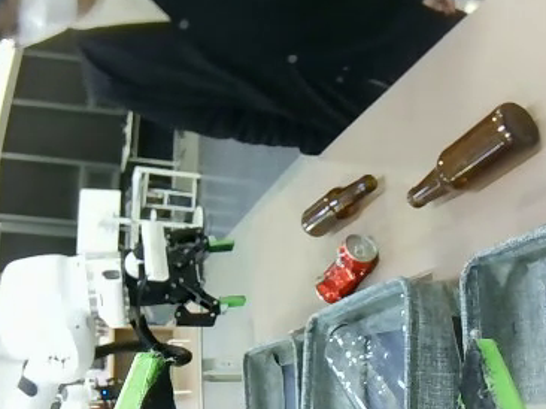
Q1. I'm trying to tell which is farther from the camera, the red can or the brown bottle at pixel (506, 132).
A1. red can

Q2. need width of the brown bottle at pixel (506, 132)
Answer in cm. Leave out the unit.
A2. 4.4

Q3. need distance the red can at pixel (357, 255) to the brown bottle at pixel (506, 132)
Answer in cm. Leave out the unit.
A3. 33.6

